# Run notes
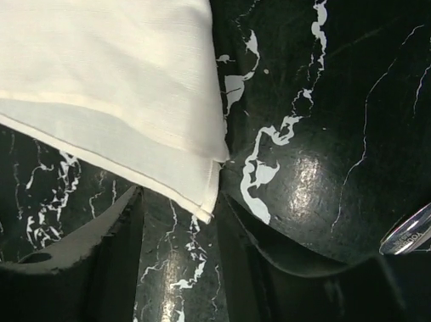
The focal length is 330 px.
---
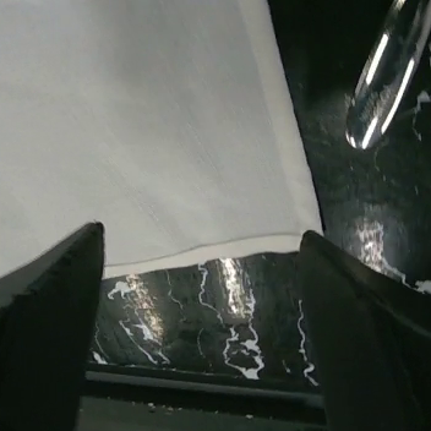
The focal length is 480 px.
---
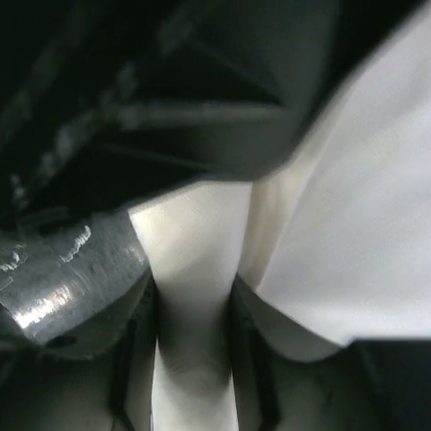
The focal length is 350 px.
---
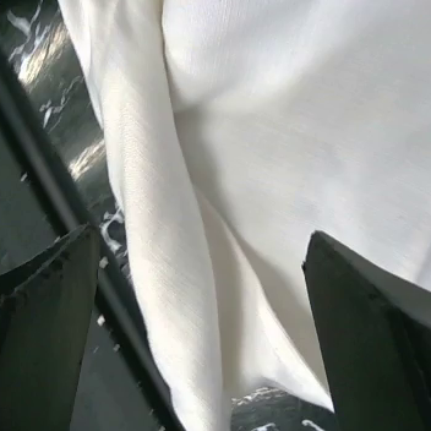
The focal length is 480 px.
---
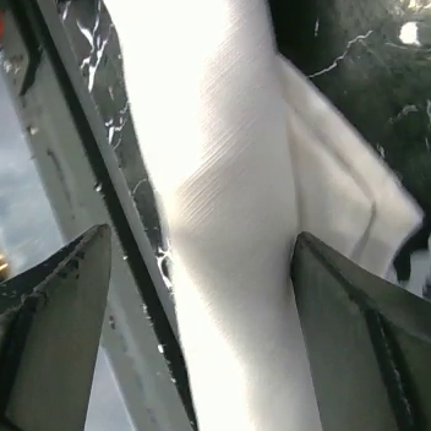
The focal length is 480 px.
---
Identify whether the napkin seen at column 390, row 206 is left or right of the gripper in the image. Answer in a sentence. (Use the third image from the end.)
The side of the gripper that the napkin seen at column 390, row 206 is on is the right.
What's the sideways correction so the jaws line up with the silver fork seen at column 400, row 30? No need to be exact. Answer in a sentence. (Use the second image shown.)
Measured sideways from the fingers, the position of the silver fork seen at column 400, row 30 is 67 mm right.
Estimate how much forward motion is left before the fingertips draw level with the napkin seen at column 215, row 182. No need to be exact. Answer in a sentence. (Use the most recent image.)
The forward offset of the napkin seen at column 215, row 182 from the gripper's fingertips along the gripper's pointing direction is 7 mm.
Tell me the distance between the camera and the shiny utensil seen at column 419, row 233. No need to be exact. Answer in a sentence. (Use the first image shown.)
Measured from the camera, the shiny utensil seen at column 419, row 233 is 199 mm away.
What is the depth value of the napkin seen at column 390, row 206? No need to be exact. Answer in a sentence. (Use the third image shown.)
The camera's distance to the napkin seen at column 390, row 206 comes out to 132 mm.
